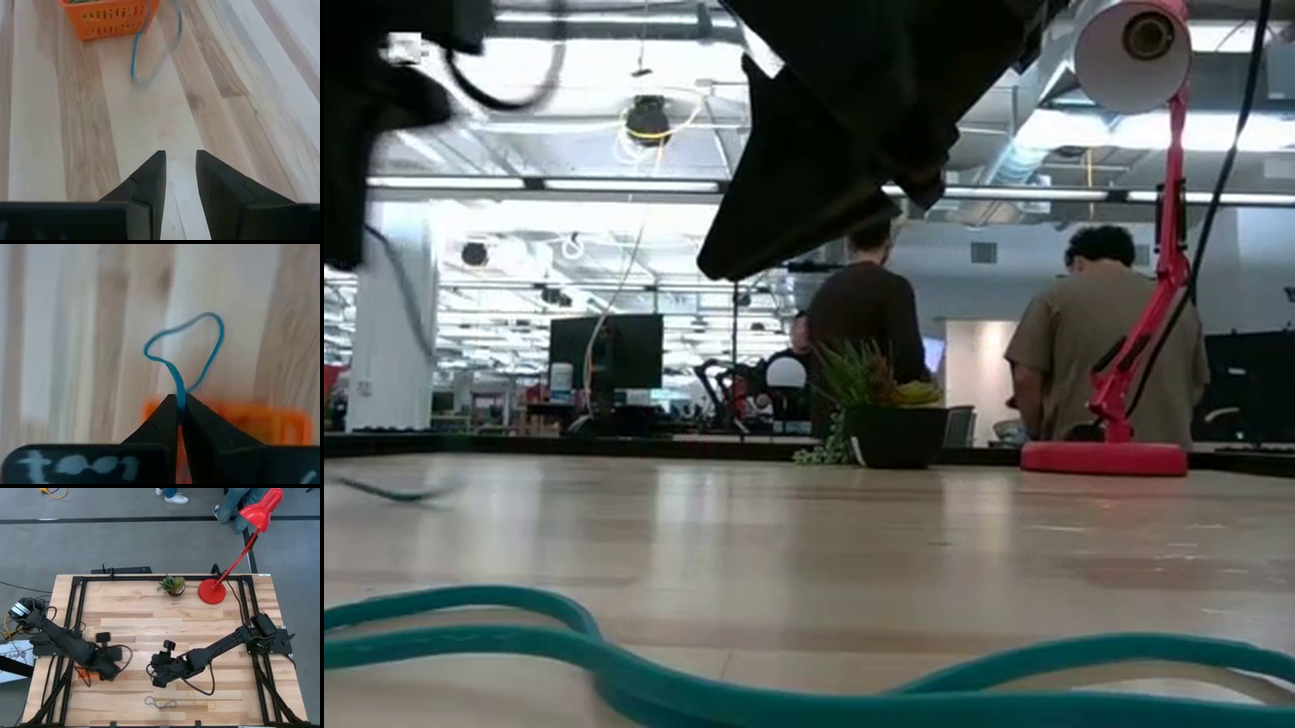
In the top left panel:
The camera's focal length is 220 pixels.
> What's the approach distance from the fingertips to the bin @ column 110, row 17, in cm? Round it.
Roughly 17 centimeters.
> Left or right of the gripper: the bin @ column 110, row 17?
Should be left.
